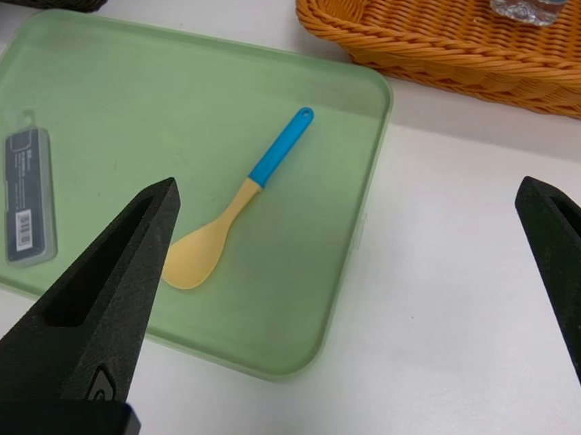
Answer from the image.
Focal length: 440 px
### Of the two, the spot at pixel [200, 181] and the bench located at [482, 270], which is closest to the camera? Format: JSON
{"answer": "bench located at [482, 270]"}

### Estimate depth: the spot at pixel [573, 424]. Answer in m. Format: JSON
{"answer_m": 0.285}

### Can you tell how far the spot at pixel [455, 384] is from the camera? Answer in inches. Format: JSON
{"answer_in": 11.9}

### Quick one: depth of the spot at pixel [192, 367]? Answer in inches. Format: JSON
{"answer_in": 13.0}

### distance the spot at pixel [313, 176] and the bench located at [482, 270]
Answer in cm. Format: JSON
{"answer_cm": 15.0}

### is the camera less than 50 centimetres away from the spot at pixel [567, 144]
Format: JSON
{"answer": true}

